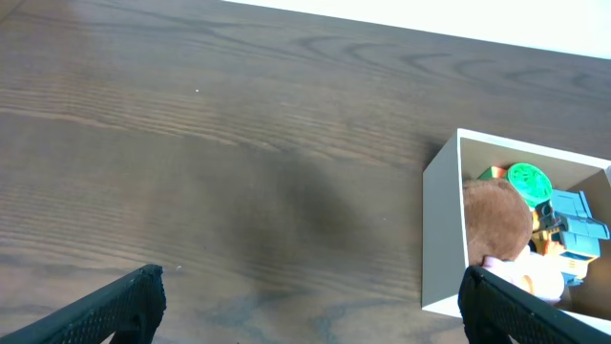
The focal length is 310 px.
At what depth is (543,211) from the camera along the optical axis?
355 millimetres

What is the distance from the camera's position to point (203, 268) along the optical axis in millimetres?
348

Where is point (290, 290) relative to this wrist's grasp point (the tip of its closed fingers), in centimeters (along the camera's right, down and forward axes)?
(-1.8, 9.8, 25.0)

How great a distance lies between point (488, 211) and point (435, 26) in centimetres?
45.1

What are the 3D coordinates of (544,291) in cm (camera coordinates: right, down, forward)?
(24.1, 12.1, 31.2)

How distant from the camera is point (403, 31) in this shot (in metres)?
0.617

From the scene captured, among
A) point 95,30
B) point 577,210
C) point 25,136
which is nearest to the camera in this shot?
point 577,210

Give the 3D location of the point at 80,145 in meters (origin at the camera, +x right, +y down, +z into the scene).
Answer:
(-0.307, -0.036, 0.415)

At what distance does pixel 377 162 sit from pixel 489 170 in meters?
0.142

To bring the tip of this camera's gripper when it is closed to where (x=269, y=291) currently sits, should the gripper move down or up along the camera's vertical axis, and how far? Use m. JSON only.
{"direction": "down", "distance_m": 0.098}

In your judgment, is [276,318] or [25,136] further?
[25,136]

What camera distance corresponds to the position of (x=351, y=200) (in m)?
0.412

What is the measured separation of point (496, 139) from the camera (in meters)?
0.358

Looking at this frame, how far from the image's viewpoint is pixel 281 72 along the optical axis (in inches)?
20.67

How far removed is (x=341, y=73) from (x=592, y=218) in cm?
39.4

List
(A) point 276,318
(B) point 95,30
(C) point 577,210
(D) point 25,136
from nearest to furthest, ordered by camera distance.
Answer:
(A) point 276,318
(C) point 577,210
(D) point 25,136
(B) point 95,30

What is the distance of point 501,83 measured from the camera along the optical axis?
22.22 inches

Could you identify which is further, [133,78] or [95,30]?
[95,30]

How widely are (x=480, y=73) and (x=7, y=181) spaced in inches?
29.36

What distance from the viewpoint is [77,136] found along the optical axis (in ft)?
1.386

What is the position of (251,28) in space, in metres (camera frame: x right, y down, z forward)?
(-0.105, -0.271, 0.579)

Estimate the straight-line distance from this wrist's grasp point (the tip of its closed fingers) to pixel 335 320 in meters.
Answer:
0.271

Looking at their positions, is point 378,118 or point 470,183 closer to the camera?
point 470,183

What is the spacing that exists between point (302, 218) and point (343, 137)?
0.477 feet

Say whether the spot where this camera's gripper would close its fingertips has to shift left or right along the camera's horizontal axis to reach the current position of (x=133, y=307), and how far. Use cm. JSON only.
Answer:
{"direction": "left", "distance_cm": 4.6}

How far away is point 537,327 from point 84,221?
432 millimetres

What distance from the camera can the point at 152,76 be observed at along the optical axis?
49.3cm
